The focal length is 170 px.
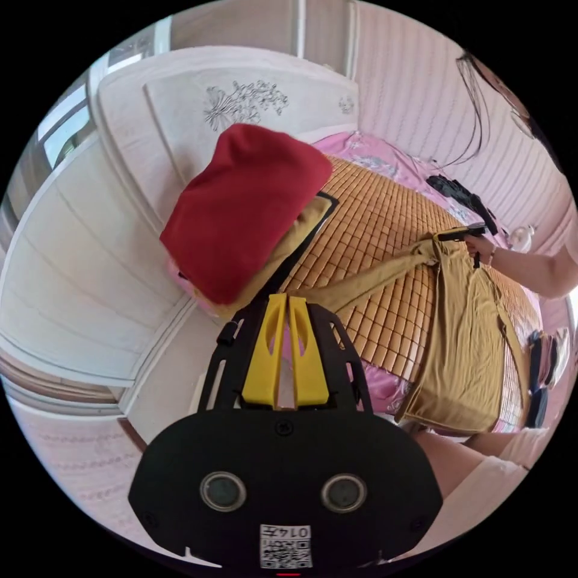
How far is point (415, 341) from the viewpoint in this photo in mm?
341

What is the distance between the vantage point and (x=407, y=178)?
770mm

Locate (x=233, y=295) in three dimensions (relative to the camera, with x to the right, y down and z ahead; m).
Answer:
(-0.107, -0.001, 0.311)

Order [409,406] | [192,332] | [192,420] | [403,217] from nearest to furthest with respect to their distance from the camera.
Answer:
1. [192,420]
2. [409,406]
3. [403,217]
4. [192,332]

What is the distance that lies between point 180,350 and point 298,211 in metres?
1.099

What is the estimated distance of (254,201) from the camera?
0.278m

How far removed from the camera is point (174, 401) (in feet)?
2.640

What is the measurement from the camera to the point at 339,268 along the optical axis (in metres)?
0.431

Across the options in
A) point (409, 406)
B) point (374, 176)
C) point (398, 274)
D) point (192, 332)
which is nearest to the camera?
point (409, 406)

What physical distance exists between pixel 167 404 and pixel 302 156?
4.526ft

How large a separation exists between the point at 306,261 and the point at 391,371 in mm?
339

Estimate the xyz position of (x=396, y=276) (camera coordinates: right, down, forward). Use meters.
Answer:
(0.295, -0.053, 0.418)

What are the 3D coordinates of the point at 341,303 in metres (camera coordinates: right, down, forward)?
(0.118, 0.018, 0.386)

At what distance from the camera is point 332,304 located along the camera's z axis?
38.1cm

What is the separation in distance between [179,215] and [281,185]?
24.4cm

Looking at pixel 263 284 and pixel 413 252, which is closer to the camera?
pixel 263 284

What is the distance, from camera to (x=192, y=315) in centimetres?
102.3

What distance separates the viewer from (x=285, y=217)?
0.291m

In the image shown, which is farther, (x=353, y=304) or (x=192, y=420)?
(x=353, y=304)

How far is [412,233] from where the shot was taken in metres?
0.513

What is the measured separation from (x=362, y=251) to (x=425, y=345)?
311 millimetres

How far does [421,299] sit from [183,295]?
3.877 ft

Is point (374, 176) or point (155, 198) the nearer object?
point (155, 198)
